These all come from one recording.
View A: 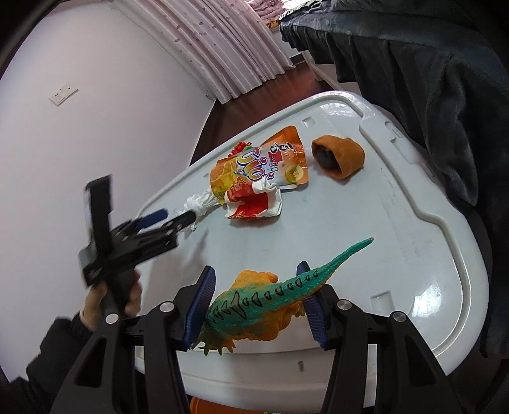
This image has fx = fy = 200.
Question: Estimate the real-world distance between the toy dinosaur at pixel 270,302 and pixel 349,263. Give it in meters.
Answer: The segment joining the toy dinosaur at pixel 270,302 and pixel 349,263 has a length of 0.114 m.

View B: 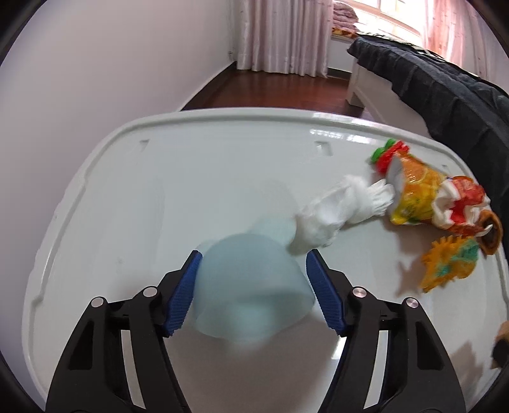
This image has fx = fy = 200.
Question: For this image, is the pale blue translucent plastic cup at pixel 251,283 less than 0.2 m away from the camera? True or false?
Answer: True

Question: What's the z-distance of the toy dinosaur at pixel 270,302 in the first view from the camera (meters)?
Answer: The toy dinosaur at pixel 270,302 in the first view appears at a camera distance of 0.081 m.

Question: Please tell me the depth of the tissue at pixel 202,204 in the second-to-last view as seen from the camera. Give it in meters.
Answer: In camera coordinates, the tissue at pixel 202,204 in the second-to-last view has a depth of 0.303 m.

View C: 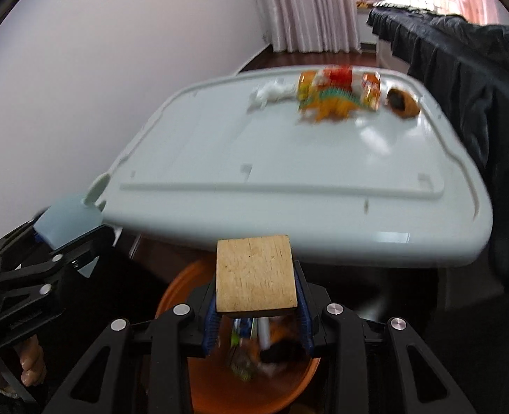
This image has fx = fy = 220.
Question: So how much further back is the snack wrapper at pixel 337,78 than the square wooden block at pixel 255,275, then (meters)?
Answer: The depth of the snack wrapper at pixel 337,78 exceeds that of the square wooden block at pixel 255,275 by 0.187 m.

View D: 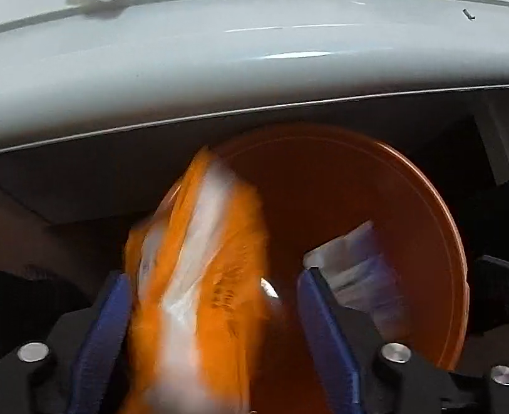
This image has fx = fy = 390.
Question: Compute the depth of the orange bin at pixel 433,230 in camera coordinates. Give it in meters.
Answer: From the viewpoint of this photo, the orange bin at pixel 433,230 is 0.279 m away.

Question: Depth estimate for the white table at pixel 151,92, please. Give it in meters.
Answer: In this image, the depth of the white table at pixel 151,92 is roughly 0.166 m.

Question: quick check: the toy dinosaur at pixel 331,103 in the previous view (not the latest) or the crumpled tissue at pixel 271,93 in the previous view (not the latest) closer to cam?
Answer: Looking at the toy dinosaur at pixel 331,103 in the previous view (not the latest) and the crumpled tissue at pixel 271,93 in the previous view (not the latest), what sits nearer the lens is the toy dinosaur.

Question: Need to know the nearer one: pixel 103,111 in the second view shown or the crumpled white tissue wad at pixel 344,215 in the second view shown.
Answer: In the depth comparison of pixel 103,111 in the second view shown and the crumpled white tissue wad at pixel 344,215 in the second view shown, the closer one is the crumpled white tissue wad at pixel 344,215 in the second view shown.

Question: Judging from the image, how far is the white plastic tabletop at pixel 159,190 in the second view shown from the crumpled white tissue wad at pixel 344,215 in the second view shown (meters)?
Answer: The vector from the white plastic tabletop at pixel 159,190 in the second view shown to the crumpled white tissue wad at pixel 344,215 in the second view shown has a length of 0.162 m.

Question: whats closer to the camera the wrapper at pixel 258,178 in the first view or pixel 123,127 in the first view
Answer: Between the wrapper at pixel 258,178 in the first view and pixel 123,127 in the first view, the one closer to the camera is the wrapper at pixel 258,178 in the first view.

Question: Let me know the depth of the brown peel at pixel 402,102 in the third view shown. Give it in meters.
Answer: The brown peel at pixel 402,102 in the third view shown lies at roughly 0.250 m from the camera.

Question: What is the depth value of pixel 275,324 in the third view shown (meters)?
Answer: Pixel 275,324 in the third view shown is at a depth of 0.411 m.

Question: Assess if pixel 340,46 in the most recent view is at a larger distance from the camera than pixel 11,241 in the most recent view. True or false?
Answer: False

